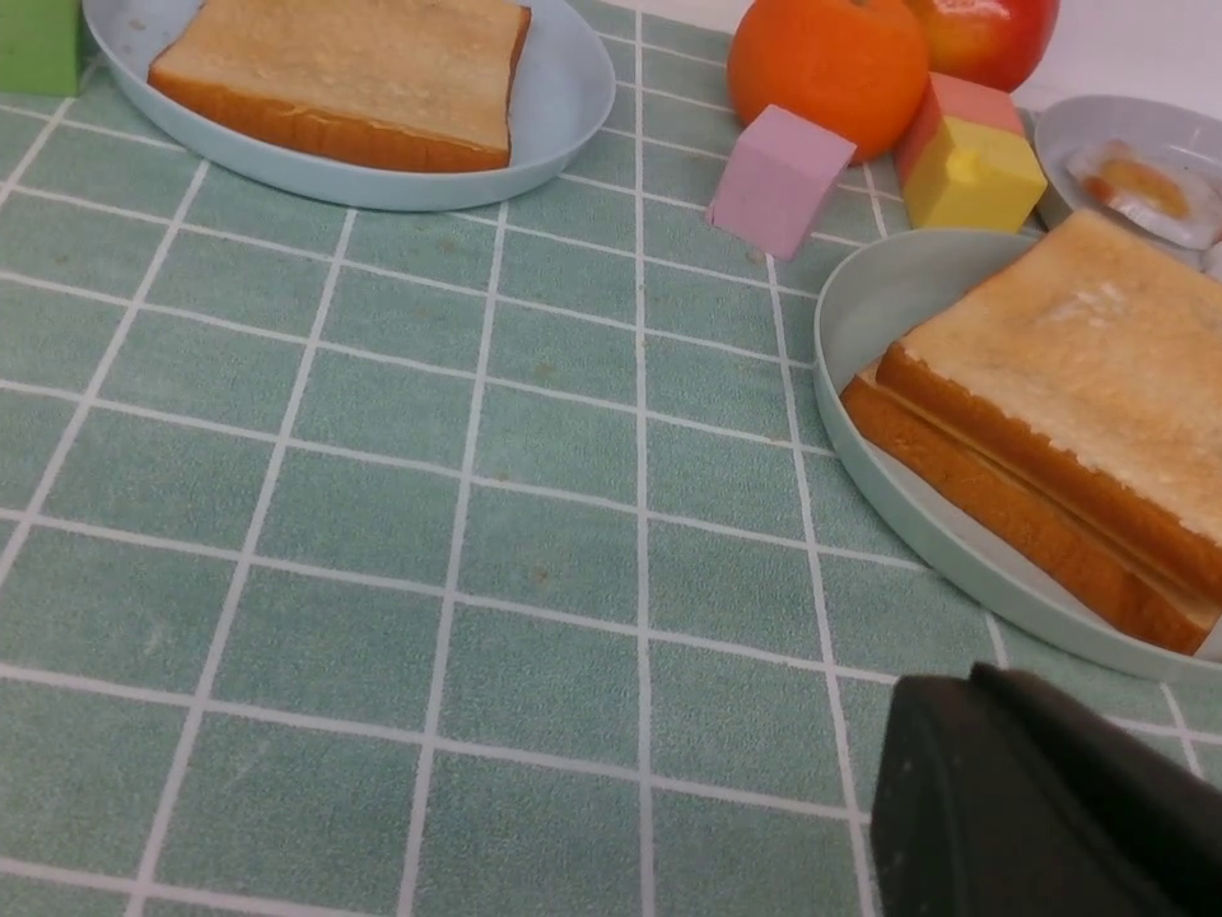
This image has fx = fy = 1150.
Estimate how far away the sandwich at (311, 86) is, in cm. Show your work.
Physical size ≈ 12.2 cm
Opposite edges: (153, 86), (511, 86)
Size in the image = 511 − 153 = 358 px
Depth = focal length × physical size / size in the image = 1150 × 12.2 / 358 = 39.2 cm
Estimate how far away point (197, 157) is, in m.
0.387
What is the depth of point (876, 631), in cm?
31.2
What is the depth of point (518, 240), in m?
0.411
